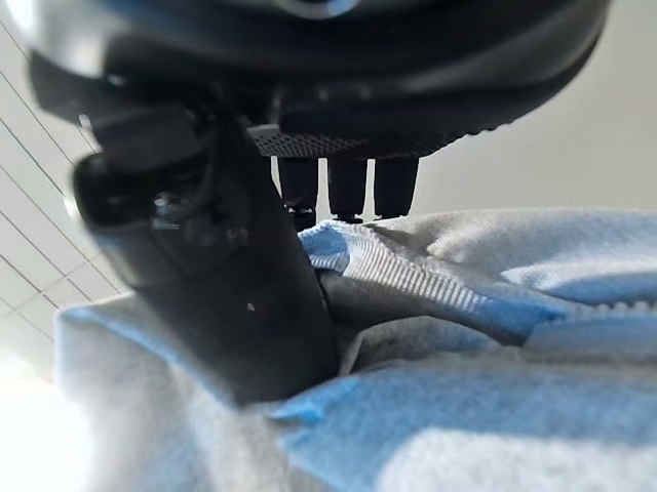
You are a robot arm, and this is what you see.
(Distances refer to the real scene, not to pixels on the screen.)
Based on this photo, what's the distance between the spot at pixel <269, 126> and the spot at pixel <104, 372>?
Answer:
7.6 centimetres
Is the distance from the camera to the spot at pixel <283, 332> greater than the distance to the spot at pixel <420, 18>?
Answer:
yes
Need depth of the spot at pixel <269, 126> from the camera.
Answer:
6.2 centimetres
